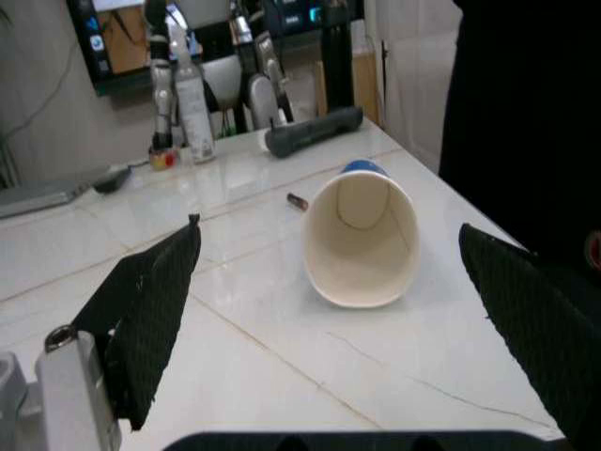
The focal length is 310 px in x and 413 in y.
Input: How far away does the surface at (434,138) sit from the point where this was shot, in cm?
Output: The surface at (434,138) sits about 149.5 centimetres away.
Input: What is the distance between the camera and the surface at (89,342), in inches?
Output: The surface at (89,342) sits about 2.7 inches away.
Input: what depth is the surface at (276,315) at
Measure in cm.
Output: Roughly 26.5 centimetres from the viewpoint.
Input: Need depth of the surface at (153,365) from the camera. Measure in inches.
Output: The camera is 3.4 inches from the surface at (153,365).
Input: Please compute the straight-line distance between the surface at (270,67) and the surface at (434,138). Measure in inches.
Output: Around 35.4 inches.
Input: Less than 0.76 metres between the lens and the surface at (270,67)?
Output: nope
